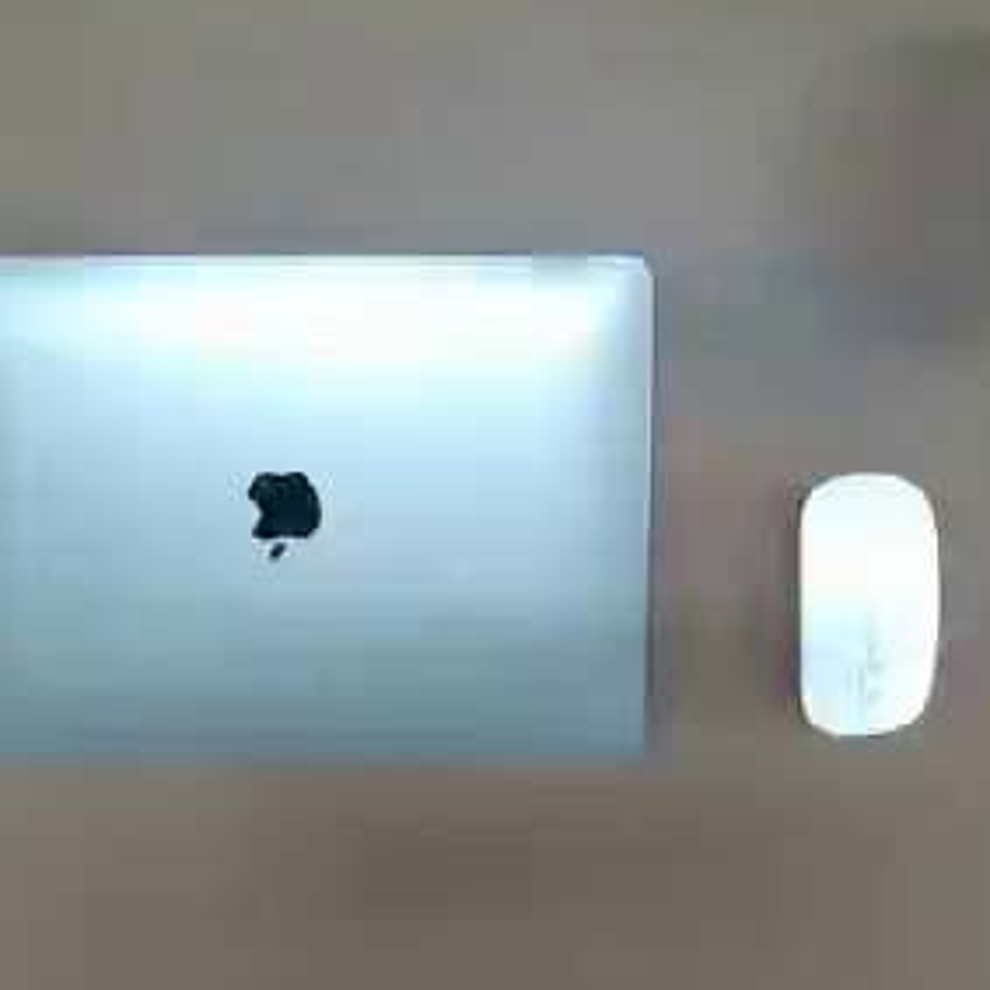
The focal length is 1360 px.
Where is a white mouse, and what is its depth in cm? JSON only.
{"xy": [869, 526], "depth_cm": 56.8}
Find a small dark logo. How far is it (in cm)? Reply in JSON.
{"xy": [285, 498], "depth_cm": 56.9}
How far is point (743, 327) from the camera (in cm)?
56.6
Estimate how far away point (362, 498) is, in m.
0.569
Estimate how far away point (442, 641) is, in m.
0.581
